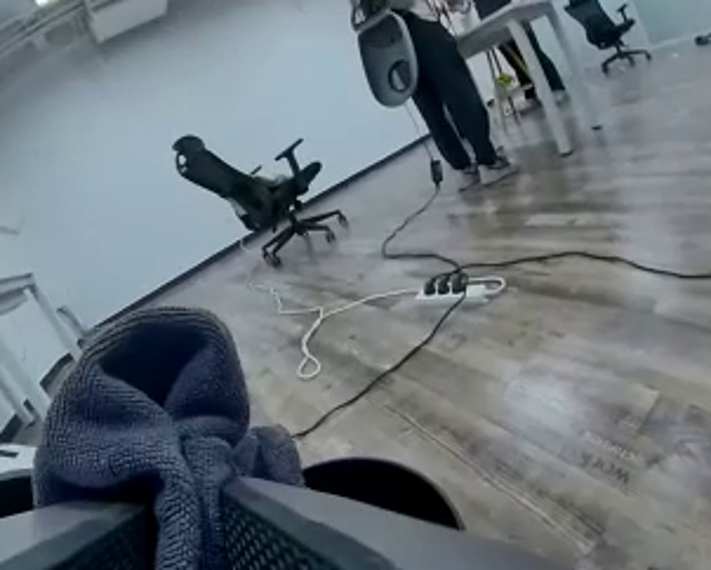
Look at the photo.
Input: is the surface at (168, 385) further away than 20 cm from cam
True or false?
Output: false
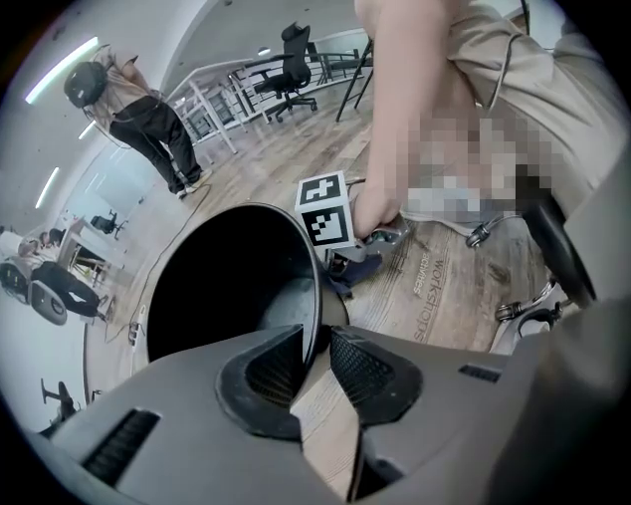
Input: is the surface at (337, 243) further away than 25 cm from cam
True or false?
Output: false
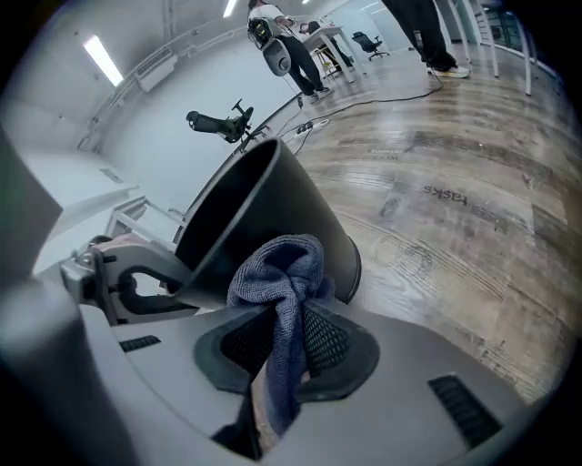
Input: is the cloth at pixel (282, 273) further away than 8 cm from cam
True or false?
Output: true
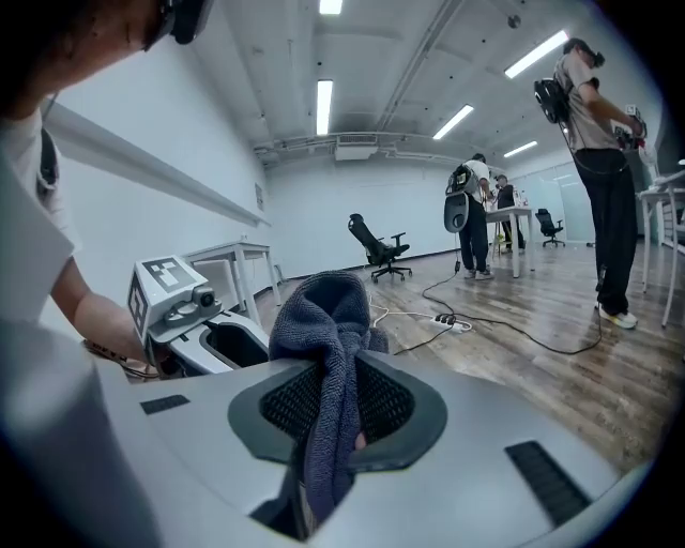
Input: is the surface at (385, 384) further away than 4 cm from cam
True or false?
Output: true
